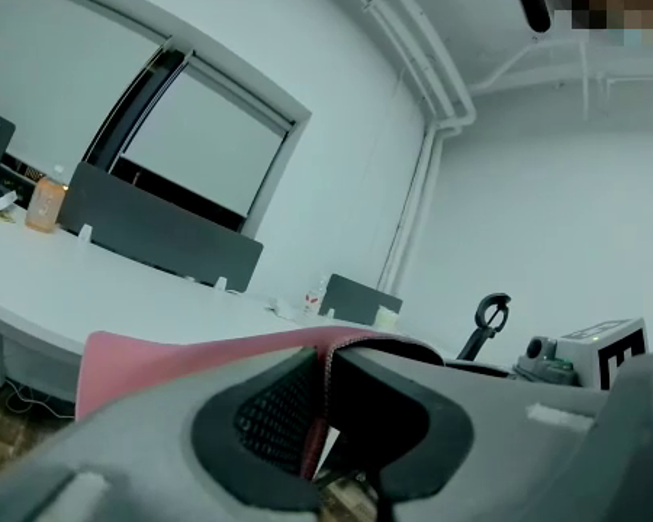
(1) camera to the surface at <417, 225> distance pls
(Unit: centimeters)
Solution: Looks like 176.6 cm.
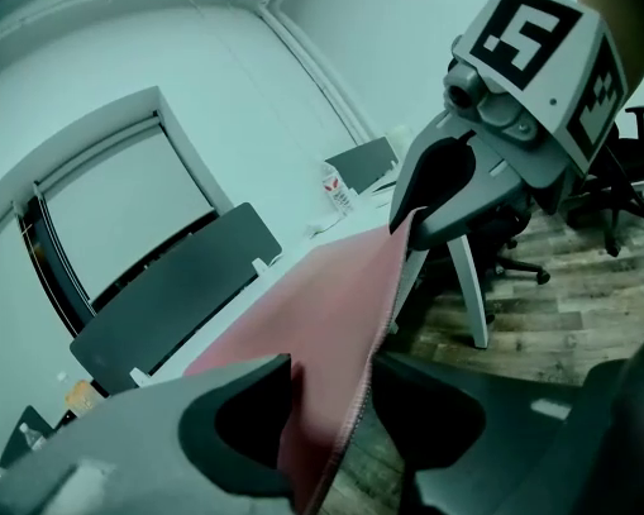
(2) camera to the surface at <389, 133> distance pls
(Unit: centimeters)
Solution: Looks like 58.6 cm.
